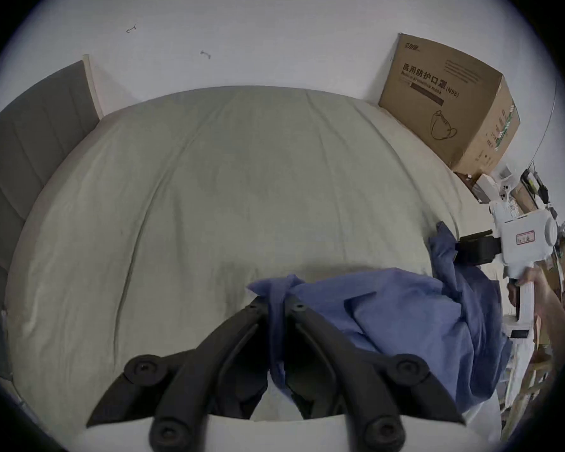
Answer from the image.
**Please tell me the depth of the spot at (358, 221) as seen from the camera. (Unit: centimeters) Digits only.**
24.5

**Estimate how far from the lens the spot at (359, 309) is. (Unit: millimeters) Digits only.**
169

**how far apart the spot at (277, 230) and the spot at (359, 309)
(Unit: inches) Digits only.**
5.2

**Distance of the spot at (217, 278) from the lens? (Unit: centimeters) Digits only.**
17.5

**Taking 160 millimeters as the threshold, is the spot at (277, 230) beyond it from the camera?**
Yes

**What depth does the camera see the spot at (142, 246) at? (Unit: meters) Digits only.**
0.179

